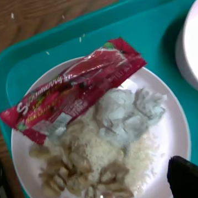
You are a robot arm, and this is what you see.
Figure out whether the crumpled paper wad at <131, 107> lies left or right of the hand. Right
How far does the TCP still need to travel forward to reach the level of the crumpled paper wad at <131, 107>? 7.9 centimeters
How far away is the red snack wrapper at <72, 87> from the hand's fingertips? 8.1 centimeters
